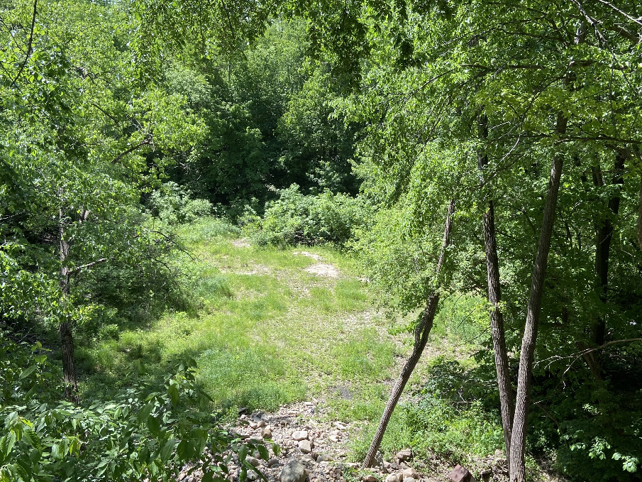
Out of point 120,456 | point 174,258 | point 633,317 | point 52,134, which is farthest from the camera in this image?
point 174,258

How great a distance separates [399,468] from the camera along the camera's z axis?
24.6ft

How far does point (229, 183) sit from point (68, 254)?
17570 mm

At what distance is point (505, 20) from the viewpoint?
5.17 metres

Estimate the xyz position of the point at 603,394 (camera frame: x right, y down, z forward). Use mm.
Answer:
(4152, 2259, 7155)

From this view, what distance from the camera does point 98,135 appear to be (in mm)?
8403

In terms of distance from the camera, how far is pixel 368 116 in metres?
6.40

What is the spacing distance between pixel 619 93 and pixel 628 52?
0.31 meters

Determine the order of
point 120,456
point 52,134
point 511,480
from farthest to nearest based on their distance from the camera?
point 511,480
point 52,134
point 120,456

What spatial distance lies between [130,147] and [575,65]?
737 centimetres

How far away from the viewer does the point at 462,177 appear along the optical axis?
18.9 feet

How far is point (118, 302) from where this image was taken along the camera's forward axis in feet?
43.6

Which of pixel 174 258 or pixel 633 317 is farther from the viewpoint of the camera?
pixel 174 258

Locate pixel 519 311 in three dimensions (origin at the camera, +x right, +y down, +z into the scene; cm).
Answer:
(324, 115, 795)

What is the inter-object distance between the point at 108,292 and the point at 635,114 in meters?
12.6

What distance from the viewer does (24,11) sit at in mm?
7778

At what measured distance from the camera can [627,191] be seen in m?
7.35

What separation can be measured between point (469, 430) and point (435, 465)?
1086 mm

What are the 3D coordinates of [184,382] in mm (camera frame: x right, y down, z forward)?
(-751, 779, 2637)

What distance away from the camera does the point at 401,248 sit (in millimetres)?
7653

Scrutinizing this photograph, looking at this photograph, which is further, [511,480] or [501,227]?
[501,227]

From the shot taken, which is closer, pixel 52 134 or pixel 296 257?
pixel 52 134

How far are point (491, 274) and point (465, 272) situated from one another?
980 millimetres
